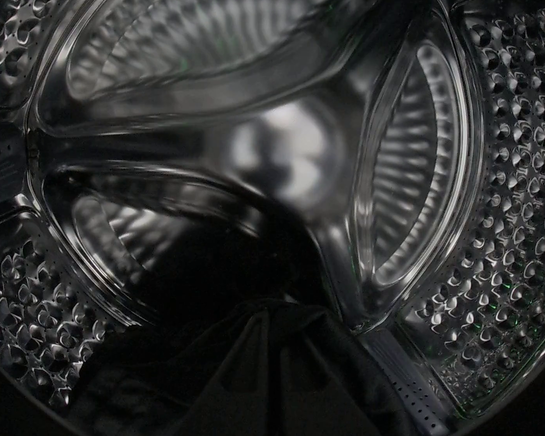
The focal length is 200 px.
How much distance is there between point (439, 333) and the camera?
0.717ft

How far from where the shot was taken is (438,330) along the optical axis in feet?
0.723

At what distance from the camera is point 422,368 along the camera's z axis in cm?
21.0

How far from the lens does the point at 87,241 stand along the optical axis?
0.140m
